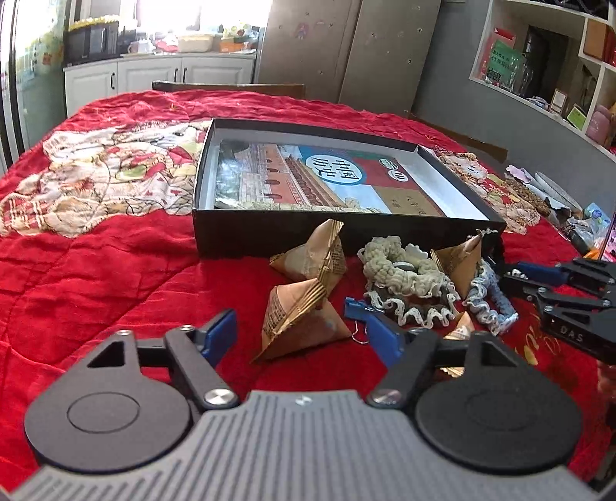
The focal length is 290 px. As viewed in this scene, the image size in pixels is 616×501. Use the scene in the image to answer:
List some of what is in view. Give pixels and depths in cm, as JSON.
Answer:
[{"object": "printed picture book", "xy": [327, 177], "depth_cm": 32.9}, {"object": "shallow black cardboard box", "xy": [231, 235], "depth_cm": 19.7}, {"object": "worktop", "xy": [116, 270], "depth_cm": 17.5}]

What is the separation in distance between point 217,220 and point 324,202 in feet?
0.42

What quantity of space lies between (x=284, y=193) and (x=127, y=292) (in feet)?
0.57

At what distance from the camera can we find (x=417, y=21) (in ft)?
3.73

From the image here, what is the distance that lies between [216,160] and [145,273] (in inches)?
6.79

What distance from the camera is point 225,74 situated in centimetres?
149.8

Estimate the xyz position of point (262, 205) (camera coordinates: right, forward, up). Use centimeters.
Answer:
(-3.8, 25.7, 3.6)

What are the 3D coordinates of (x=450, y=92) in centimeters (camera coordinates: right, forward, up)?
(78.7, 124.2, 82.4)

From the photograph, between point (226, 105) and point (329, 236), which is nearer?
point (329, 236)

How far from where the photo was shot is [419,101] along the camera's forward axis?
1.48 meters

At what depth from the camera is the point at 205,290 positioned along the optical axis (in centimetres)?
18.2

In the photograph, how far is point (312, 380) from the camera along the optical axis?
0.15 meters

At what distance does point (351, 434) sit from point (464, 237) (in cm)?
26.6

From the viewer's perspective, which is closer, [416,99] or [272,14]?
[272,14]

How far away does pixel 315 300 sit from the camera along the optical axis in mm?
138

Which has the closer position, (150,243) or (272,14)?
(150,243)

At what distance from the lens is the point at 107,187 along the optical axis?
0.25 m

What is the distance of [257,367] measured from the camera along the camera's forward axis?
0.486 feet
